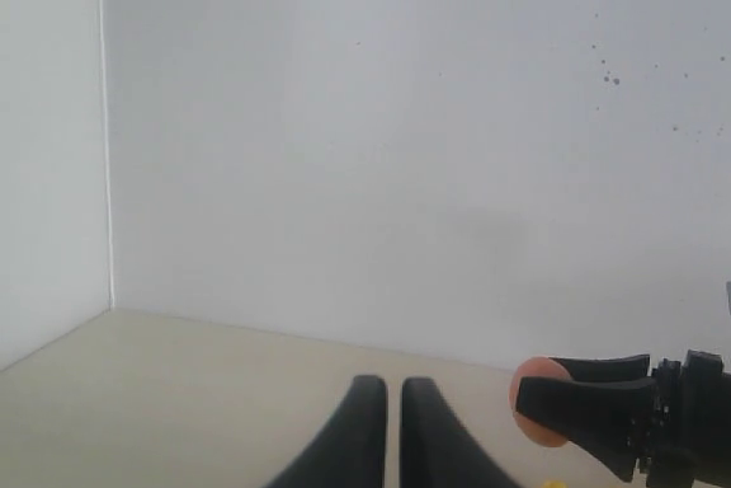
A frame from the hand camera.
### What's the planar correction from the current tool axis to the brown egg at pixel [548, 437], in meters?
right: 0.082 m; down: 0.143 m

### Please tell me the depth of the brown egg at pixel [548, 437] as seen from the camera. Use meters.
around 0.364 m

